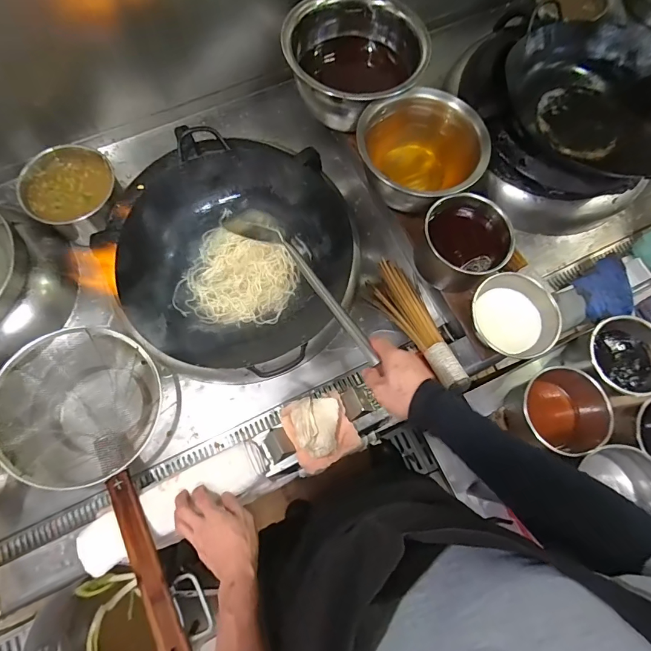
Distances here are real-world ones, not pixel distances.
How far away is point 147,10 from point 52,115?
341 millimetres

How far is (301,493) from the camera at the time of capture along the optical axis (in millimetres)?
1383

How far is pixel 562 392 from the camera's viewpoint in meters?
0.767

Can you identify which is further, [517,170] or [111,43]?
[111,43]

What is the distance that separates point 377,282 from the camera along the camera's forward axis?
0.817 m

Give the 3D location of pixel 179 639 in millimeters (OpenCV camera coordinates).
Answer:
(-202, 436, 537)

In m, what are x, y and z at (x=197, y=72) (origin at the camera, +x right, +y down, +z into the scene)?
(-0.333, -0.659, 1.006)

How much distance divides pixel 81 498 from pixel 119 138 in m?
0.839

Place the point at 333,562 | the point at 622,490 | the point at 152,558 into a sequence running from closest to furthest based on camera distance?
the point at 333,562 → the point at 152,558 → the point at 622,490

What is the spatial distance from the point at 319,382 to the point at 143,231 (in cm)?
45.1

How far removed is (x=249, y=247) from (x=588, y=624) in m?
0.729

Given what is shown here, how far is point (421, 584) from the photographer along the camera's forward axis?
0.317m

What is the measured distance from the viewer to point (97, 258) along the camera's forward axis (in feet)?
2.454

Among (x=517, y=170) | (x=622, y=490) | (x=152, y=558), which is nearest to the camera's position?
(x=152, y=558)

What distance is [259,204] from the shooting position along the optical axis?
82.0cm

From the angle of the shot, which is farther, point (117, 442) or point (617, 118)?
point (617, 118)

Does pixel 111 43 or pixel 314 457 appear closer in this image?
pixel 314 457

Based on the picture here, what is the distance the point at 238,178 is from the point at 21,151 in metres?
0.592

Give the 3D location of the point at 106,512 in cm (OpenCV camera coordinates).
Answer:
(-38.6, 33.0, 68.1)

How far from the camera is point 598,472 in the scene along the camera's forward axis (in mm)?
696

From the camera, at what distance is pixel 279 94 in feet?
3.378

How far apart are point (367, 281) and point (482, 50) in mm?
649

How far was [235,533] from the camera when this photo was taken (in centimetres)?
58.7
